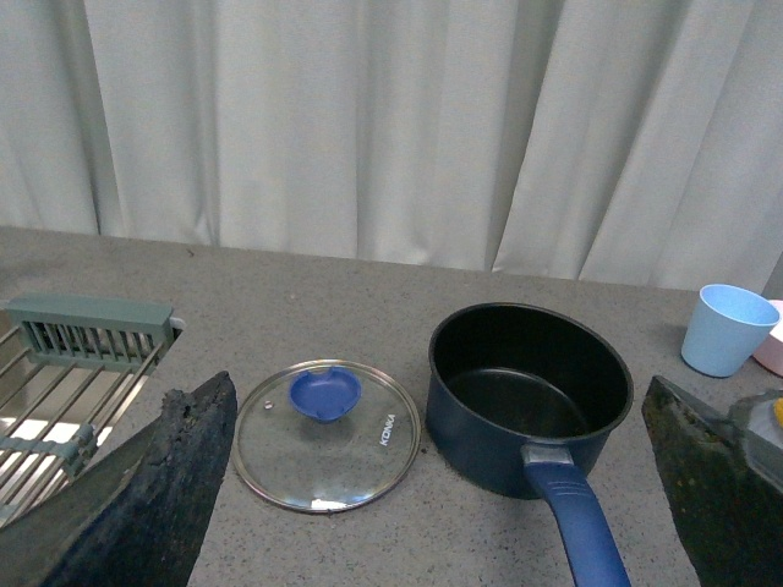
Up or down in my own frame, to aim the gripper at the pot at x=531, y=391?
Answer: Move the gripper down.
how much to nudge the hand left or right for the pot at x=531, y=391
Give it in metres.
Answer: About 0.135 metres to the right, I think.
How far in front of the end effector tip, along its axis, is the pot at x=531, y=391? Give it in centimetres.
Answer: That'd be 30.9 centimetres.
